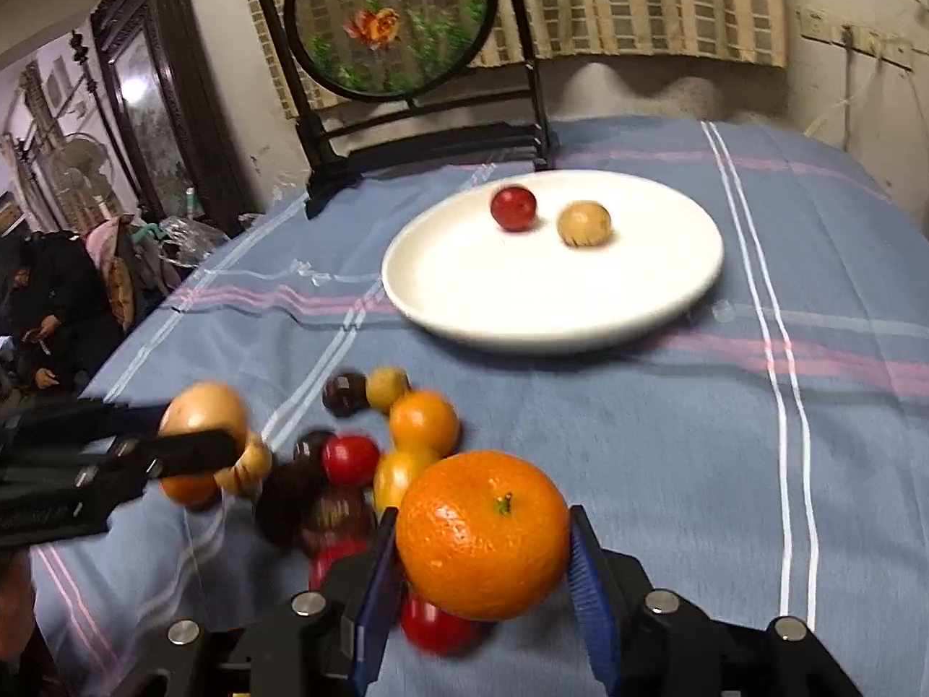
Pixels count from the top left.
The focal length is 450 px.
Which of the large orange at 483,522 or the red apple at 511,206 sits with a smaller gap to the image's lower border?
the large orange
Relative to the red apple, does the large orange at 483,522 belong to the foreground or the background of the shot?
the foreground
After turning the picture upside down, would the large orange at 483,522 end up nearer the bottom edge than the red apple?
no
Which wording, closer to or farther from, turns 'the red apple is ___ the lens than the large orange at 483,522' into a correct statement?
farther from
